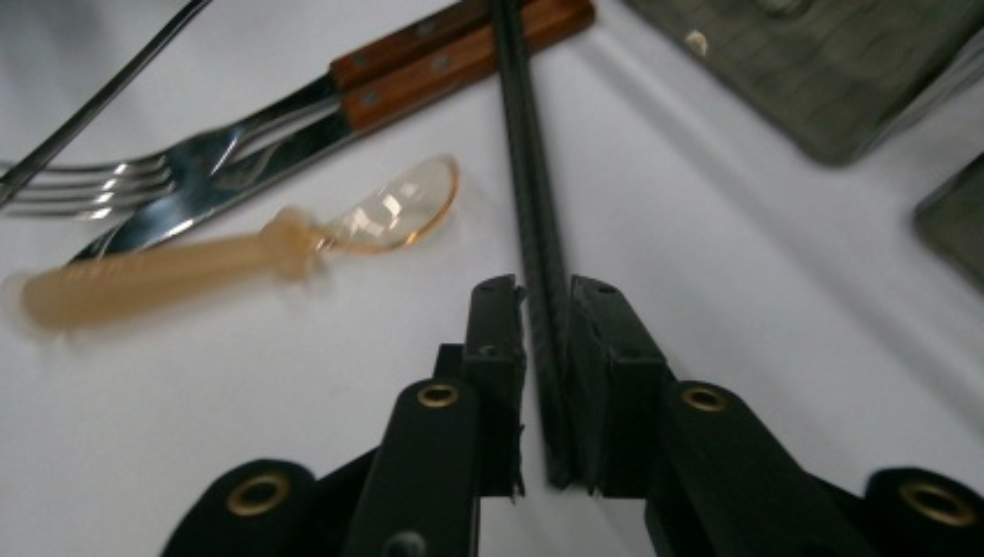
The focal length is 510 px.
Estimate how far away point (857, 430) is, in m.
0.12
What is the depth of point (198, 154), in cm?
17.0
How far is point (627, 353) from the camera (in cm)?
7.3
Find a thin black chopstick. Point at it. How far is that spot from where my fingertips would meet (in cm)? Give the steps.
Where the fingertips would meet: at (531, 308), depth ≈ 11.2 cm
Thin black chopstick: at (544, 270), depth ≈ 12.8 cm
Forward = object depth - fingertip depth = 12.8 - 11.2 = 1.6 cm
Right of the fingertips ≈ 0.4 cm
Down from the fingertips ≈ -0.9 cm
Distance = √(forward² + right² + down²) = √(1.6² + 0.4² + (-0.9)²) = 1.9 cm
